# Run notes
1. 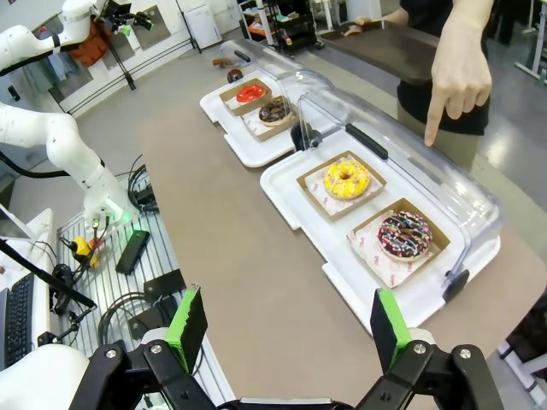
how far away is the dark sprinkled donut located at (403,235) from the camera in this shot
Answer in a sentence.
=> The dark sprinkled donut located at (403,235) has a depth from the camera of 51 centimetres.
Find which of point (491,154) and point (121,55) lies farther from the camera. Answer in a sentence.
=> For point (491,154) versus point (121,55), the deeper object is point (121,55).
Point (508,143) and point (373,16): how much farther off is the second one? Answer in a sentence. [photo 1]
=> How much farther point (373,16) is than point (508,143) from the camera: 126 centimetres.
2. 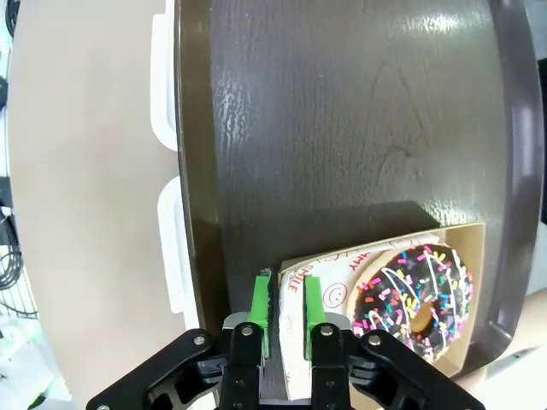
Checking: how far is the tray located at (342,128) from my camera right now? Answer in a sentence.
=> The image puts the tray located at (342,128) at a depth of 17 centimetres.
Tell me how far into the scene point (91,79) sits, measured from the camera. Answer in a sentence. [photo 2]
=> Point (91,79) lies at roughly 34 centimetres from the camera.
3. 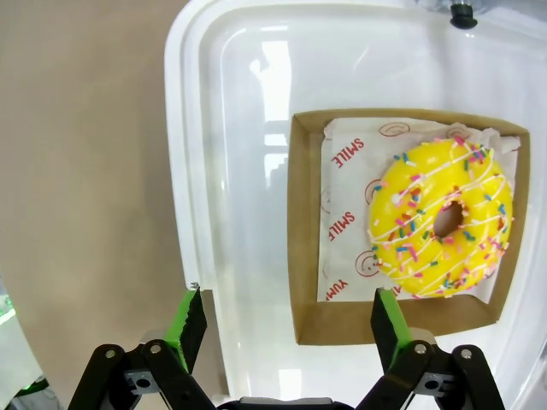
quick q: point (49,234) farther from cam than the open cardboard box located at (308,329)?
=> Yep.
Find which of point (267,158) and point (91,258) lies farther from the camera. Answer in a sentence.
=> Of point (267,158) and point (91,258), the one with the larger depth is point (91,258).
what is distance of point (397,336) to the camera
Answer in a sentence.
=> Looking through the camera, point (397,336) is about 10 centimetres away.
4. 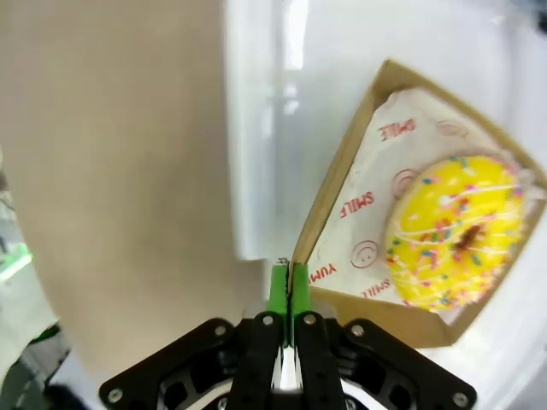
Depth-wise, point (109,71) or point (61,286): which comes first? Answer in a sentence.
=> Depth-wise, of point (109,71) and point (61,286), the nearer is point (109,71).
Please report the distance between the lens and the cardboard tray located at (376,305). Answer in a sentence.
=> Seen from the camera, the cardboard tray located at (376,305) lies at a depth of 18 centimetres.
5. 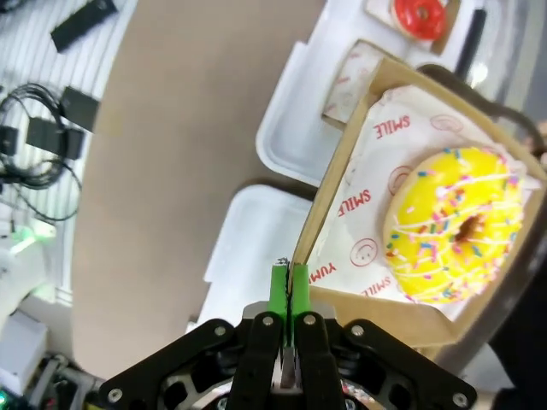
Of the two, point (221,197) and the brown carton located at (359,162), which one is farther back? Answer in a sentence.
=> As for point (221,197) and the brown carton located at (359,162), the farther away is point (221,197).
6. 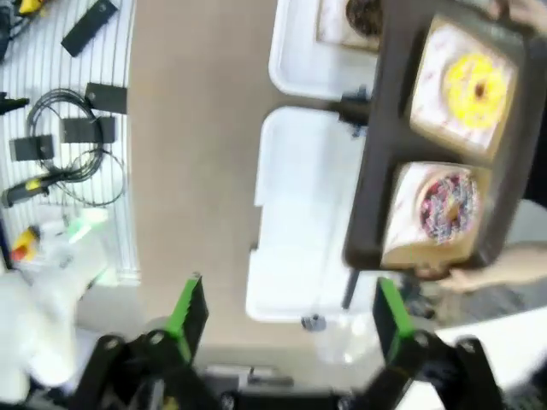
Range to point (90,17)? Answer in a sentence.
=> The distance between the lens and point (90,17) is 51 centimetres.
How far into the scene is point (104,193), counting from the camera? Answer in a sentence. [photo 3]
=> From the lens, point (104,193) is about 20 centimetres away.
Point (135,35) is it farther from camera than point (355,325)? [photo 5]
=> Yep.
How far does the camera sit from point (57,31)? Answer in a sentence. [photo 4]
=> The image puts point (57,31) at a depth of 16 centimetres.
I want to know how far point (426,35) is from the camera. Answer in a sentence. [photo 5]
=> Point (426,35) appears at a camera distance of 37 centimetres.
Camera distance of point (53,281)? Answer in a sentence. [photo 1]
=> Point (53,281) is at a depth of 58 centimetres.
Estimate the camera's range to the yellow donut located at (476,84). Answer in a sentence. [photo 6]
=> Looking through the camera, the yellow donut located at (476,84) is about 28 centimetres away.
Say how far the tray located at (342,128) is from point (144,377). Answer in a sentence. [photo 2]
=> A straight line from the tray located at (342,128) to point (144,377) would be 16 centimetres long.
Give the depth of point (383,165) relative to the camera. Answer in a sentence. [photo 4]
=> The depth of point (383,165) is 15 centimetres.
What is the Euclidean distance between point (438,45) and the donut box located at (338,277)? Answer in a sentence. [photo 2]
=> The distance separating point (438,45) and the donut box located at (338,277) is roughly 17 centimetres.
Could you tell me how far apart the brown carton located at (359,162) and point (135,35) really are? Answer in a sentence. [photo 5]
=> The distance of the brown carton located at (359,162) from point (135,35) is about 40 centimetres.
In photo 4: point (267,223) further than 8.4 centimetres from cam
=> Yep.
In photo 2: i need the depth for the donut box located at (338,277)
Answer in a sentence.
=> The z-distance from the camera to the donut box located at (338,277) is 16 centimetres.
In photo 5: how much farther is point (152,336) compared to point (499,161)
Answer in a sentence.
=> How much farther point (152,336) is than point (499,161) from the camera: 42 centimetres.
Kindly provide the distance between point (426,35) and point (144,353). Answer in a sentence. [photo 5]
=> Between point (426,35) and point (144,353), the distance is 77 centimetres.
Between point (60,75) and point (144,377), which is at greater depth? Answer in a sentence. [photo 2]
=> Of the two, point (60,75) and point (144,377), the farther is point (60,75).
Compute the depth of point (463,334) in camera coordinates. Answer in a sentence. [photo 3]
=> From where the picture was taken, point (463,334) is about 20 centimetres away.
